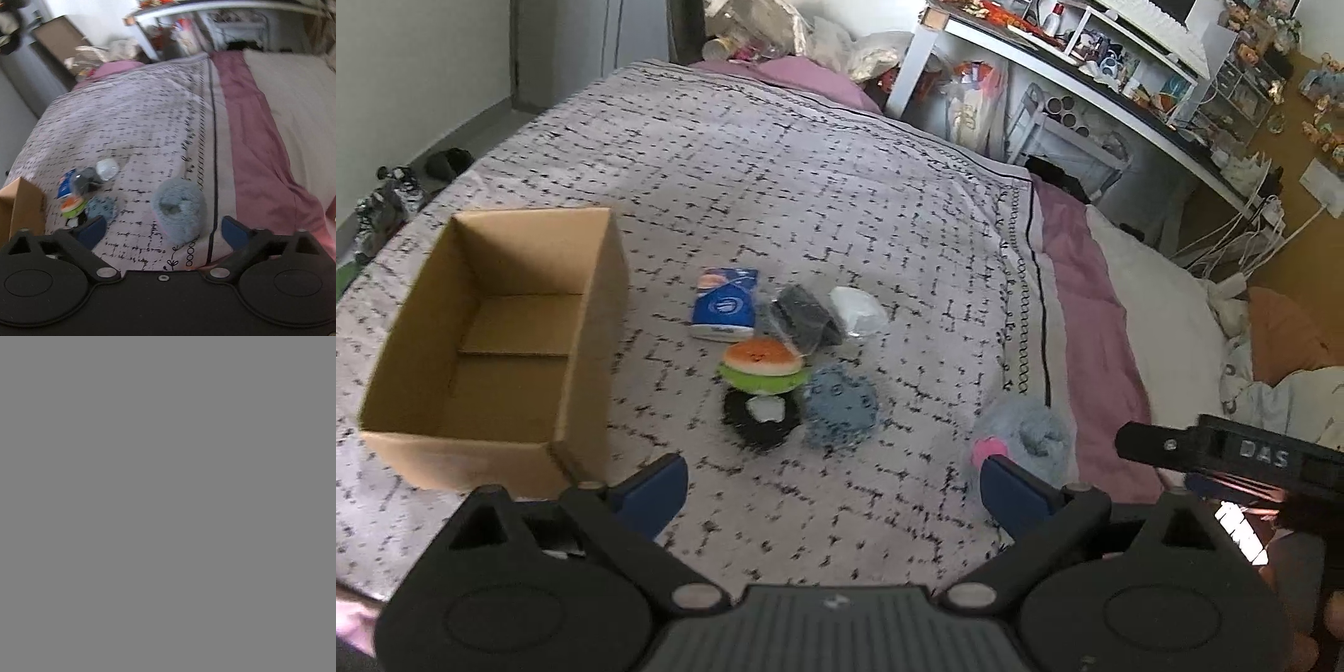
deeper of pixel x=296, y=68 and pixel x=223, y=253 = pixel x=296, y=68
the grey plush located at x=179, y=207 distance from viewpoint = 10 inches
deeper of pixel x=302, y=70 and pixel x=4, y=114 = pixel x=4, y=114
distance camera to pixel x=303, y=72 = 18 inches
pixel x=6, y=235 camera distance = 14 inches
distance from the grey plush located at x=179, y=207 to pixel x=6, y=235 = 18 inches
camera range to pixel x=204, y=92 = 19 inches
